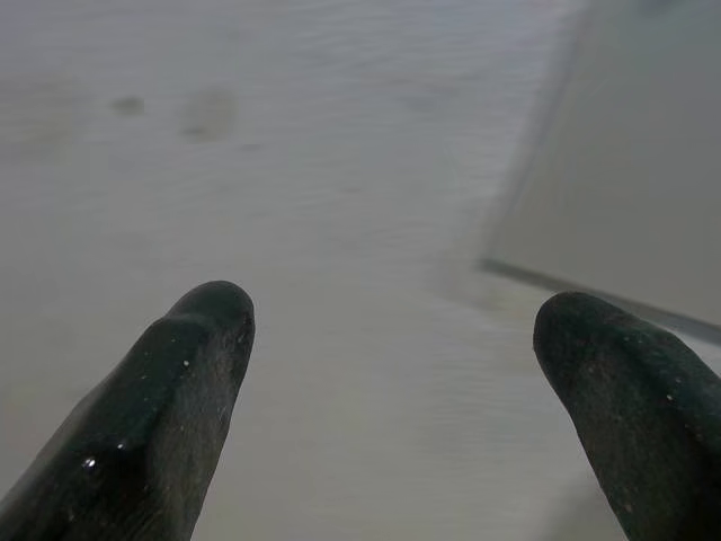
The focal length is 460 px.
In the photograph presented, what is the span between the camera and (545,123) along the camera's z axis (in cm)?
20.0

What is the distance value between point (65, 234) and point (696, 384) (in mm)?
285

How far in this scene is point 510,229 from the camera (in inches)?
8.63

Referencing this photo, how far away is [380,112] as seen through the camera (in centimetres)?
20.8

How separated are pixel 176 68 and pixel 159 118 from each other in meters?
0.026

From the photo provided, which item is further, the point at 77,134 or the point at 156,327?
the point at 77,134

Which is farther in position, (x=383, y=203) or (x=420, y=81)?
(x=383, y=203)

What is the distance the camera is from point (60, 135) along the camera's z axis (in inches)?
9.10

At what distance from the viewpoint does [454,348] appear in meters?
0.247

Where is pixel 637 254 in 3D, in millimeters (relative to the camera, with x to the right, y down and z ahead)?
(130, -7, 214)

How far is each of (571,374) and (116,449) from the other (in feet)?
0.259

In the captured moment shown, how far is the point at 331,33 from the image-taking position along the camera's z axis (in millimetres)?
198

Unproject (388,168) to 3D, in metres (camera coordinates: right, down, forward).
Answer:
(0.012, -0.048, 0.217)

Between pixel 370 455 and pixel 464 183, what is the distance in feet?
0.578

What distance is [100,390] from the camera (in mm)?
63

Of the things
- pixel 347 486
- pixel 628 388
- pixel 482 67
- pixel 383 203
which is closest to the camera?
pixel 628 388

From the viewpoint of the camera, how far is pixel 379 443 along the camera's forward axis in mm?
279

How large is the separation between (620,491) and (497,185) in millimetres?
160

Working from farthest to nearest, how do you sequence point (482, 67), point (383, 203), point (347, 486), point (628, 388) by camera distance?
point (347, 486) > point (383, 203) > point (482, 67) > point (628, 388)

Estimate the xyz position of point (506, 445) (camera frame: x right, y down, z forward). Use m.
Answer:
(0.084, 0.103, 0.267)

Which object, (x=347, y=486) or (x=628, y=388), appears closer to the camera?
(x=628, y=388)

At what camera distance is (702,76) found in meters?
0.184

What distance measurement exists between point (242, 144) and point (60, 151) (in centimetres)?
9.8
